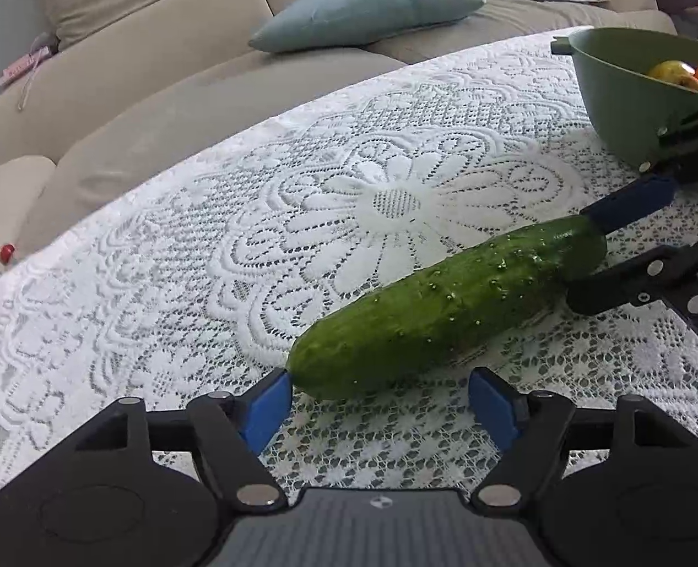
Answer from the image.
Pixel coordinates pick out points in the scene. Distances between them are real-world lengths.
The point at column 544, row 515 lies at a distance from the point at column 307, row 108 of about 19.1 in.
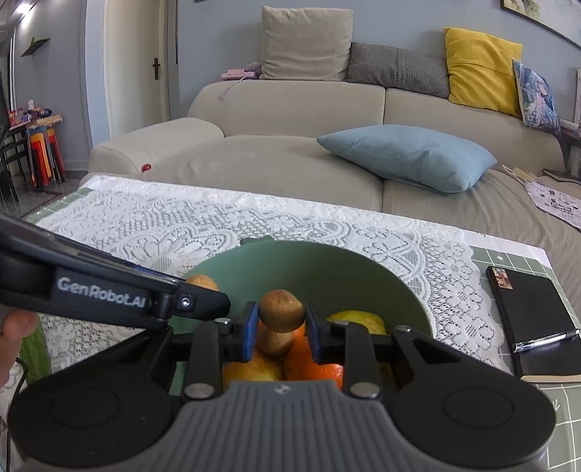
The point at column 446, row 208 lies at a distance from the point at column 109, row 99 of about 107.2 in.
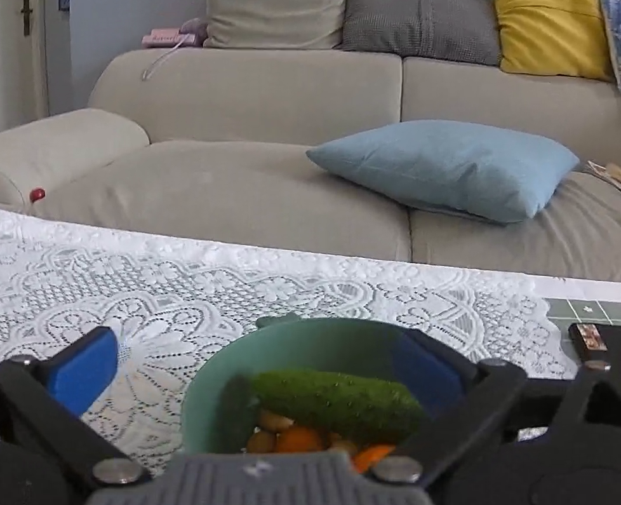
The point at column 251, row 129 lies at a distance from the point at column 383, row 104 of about 15.1 in.
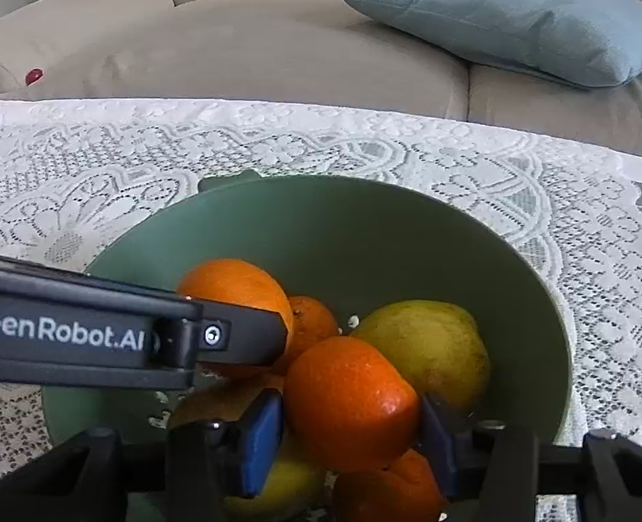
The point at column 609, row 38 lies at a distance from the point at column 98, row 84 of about 27.5 in.
